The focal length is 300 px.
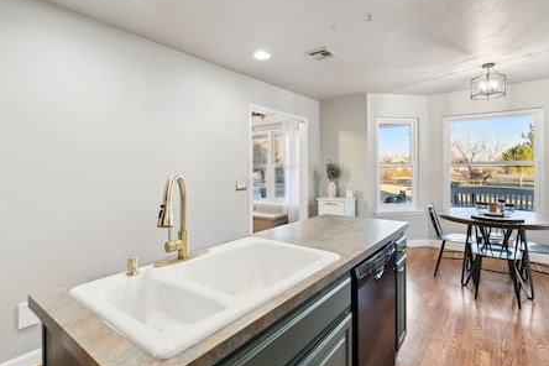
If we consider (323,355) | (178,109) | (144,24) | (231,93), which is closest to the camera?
(323,355)

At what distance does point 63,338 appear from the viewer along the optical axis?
2.90ft

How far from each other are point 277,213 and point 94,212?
3.42 m

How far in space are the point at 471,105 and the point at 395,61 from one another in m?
2.07

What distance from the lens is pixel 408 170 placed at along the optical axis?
4881 millimetres

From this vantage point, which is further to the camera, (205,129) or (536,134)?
(536,134)

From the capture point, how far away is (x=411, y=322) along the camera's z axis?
103 inches

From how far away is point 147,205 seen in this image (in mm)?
2714

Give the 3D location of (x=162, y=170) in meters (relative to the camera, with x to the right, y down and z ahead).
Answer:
(-1.01, -0.13, 2.84)

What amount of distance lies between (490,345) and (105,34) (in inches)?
151

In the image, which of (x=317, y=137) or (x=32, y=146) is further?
(x=317, y=137)

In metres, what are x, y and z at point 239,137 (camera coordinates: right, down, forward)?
(-0.40, -0.55, 3.61)

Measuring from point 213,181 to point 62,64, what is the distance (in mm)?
1620

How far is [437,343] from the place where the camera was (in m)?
2.31

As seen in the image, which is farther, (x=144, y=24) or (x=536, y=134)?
(x=536, y=134)

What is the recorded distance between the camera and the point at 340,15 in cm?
221

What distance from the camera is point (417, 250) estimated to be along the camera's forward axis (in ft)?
15.3

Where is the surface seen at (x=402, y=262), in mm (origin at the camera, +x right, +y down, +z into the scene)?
(894, 547, 2059)

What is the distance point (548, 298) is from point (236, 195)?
11.3ft

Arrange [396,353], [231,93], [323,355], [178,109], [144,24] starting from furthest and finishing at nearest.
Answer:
[231,93]
[178,109]
[144,24]
[396,353]
[323,355]

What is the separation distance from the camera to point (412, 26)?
2.35 m

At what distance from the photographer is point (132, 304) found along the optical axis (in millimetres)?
1177

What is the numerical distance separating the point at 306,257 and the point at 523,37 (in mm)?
2820
